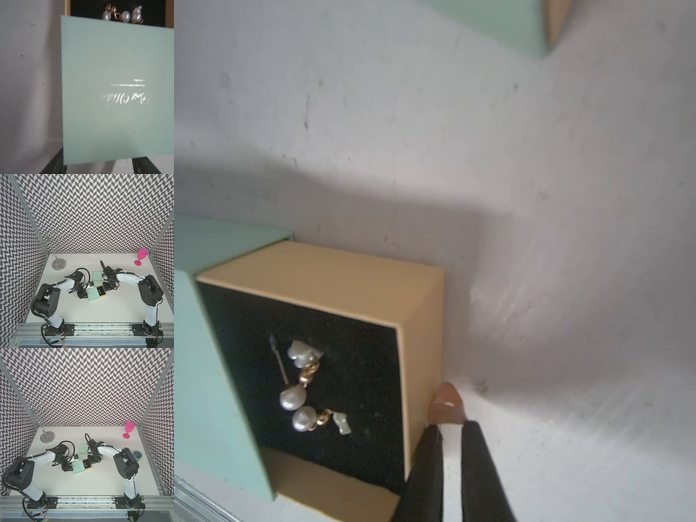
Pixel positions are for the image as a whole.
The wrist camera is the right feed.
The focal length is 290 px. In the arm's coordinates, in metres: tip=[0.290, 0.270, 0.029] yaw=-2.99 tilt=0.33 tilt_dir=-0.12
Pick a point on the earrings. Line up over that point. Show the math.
Earrings: pixel (302, 397)
Going straight down, the gripper lands at: (441, 422)
Error right in the picture ≈ -0.056 m
Error up in the picture ≈ -0.005 m (measured parallel to the ground, though from here the point appears above the landing spot)
Picture right, in the arm's axes = (cos(yaw), sin(yaw)) = (cos(-2.99), sin(-2.99)) = (-0.989, -0.151)
Picture up, in the arm's axes = (-sin(yaw), cos(yaw)) = (0.151, -0.989)
Move = error right * picture right + error up * picture up = -0.056 * (-0.989, -0.151) + (-0.005) * (0.151, -0.989) = (0.055, 0.013) m
Target = tip + move = (0.290, 0.270) + (0.055, 0.013) = (0.345, 0.283) m
Length of the move = sqrt(0.055^2 + 0.013^2) = 0.057 m
Lined up before the move (within 0.02 m)? 0.057 >= 0.02, so no
